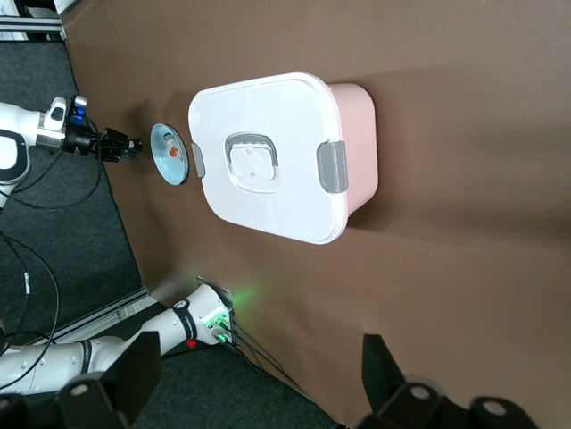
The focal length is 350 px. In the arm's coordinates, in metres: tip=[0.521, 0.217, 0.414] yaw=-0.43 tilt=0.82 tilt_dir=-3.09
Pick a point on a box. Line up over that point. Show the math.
Box: pixel (268, 171)
Spot straight below the gripper: (503, 154)
Error right in the picture ≈ -0.272 m
Error up in the picture ≈ -0.045 m
Picture right, in the arm's axes = (cos(yaw), sin(yaw)) = (cos(-0.43), sin(-0.43)) = (0.909, -0.417)
Picture up, in the arm's axes = (-sin(yaw), cos(yaw)) = (0.417, 0.909)
Move = error right · picture right + error up · picture up = -0.272 · (0.909, -0.417) + (-0.045) · (0.417, 0.909) = (-0.266, 0.073) m
Target = tip + move = (0.521, 0.217) + (-0.266, 0.073) = (0.255, 0.290) m
Distance to move = √((-0.266)² + 0.073²) = 0.276 m
Lined up before the move (within 0.02 m)? 0.276 ≥ 0.02, so no
